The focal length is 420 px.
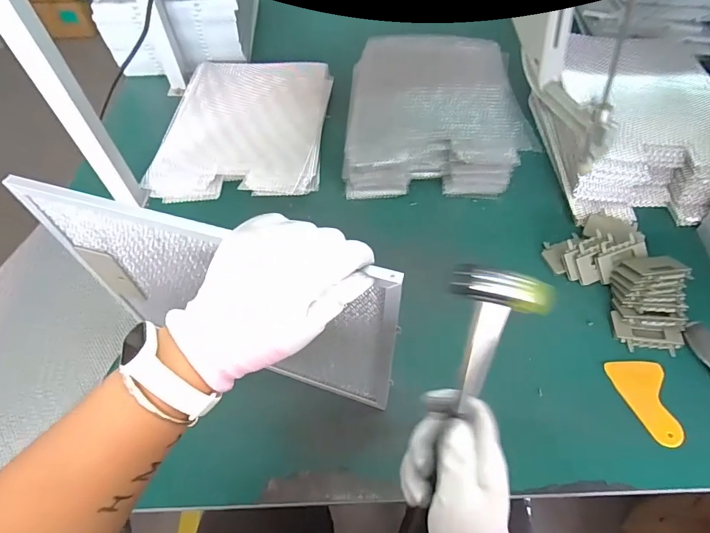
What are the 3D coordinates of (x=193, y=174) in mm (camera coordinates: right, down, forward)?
(-258, -149, 694)

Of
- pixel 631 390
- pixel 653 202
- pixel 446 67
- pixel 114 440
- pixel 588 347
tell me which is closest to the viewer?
pixel 114 440

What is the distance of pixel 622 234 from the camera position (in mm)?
593

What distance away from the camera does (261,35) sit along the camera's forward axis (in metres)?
1.038

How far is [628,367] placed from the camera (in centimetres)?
50.2

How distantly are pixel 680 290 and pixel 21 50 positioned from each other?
0.846 meters

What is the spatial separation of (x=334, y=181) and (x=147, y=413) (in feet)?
1.666

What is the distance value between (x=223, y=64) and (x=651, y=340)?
88.1cm

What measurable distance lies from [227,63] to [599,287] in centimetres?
79.5

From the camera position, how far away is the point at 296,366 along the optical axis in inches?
19.72

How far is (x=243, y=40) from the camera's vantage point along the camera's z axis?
868 mm

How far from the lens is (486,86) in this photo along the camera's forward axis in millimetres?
687

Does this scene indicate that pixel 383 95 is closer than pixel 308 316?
No

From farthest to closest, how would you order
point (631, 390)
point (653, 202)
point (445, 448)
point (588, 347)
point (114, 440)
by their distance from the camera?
1. point (653, 202)
2. point (588, 347)
3. point (631, 390)
4. point (445, 448)
5. point (114, 440)

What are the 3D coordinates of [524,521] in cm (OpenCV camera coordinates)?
(24.9, 37.2, 60.2)

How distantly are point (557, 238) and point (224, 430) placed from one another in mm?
532

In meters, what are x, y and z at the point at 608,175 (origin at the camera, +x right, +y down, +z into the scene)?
(0.389, -0.140, 0.622)

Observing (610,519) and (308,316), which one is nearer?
(308,316)

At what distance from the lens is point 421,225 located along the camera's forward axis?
685 millimetres

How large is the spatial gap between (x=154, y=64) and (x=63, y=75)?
15.66 inches

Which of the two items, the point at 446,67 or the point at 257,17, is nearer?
the point at 446,67

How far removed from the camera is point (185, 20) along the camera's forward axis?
804mm

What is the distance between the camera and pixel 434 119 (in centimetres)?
66.3
